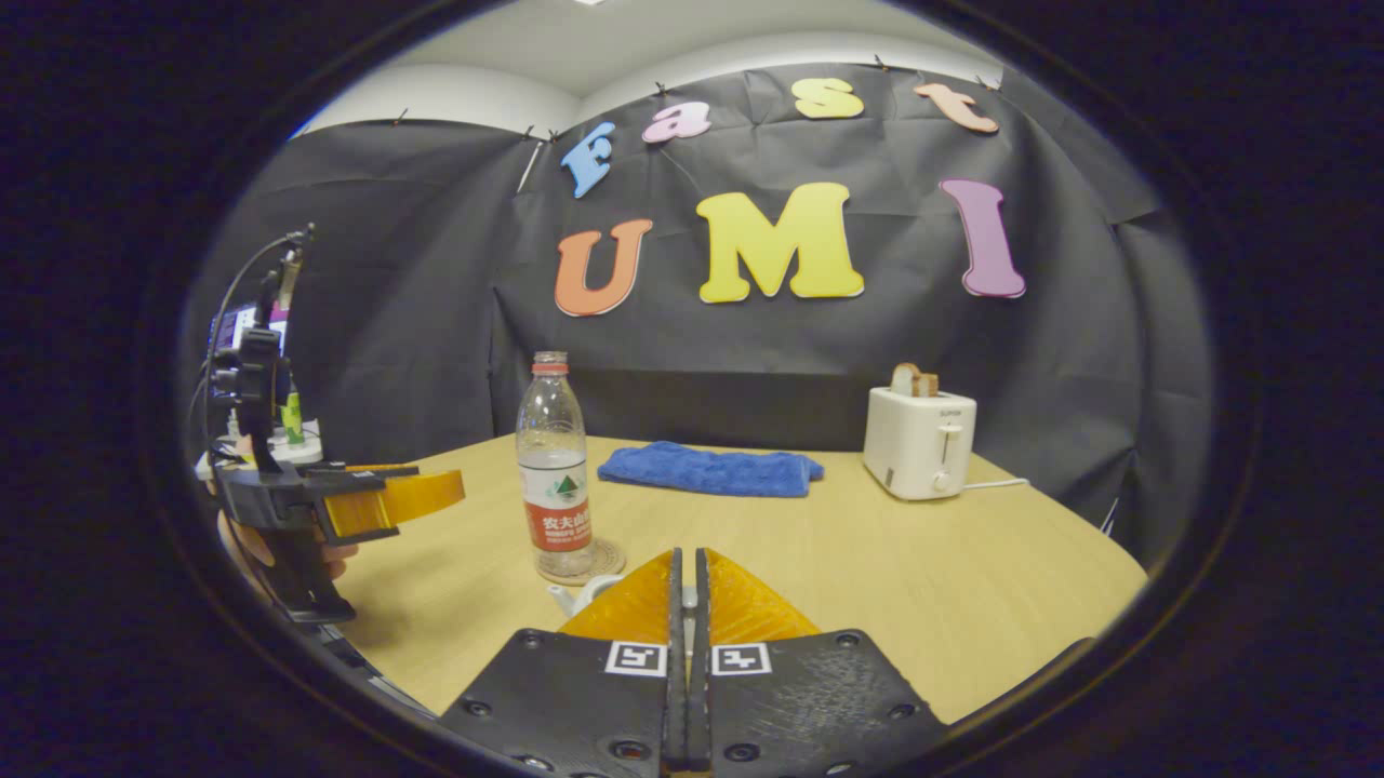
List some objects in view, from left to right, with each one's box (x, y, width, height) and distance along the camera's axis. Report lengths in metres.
- clear plastic bottle: [516, 351, 78, 226]; 0.250 m
- orange letter: [555, 219, 98, 98]; 0.878 m
- blue letter: [561, 122, 53, 76]; 0.909 m
- blue towel: [597, 441, 227, 56]; 0.567 m
- yellow letter: [696, 183, 168, 121]; 0.635 m
- white plastic object: [863, 387, 113, 113]; 0.414 m

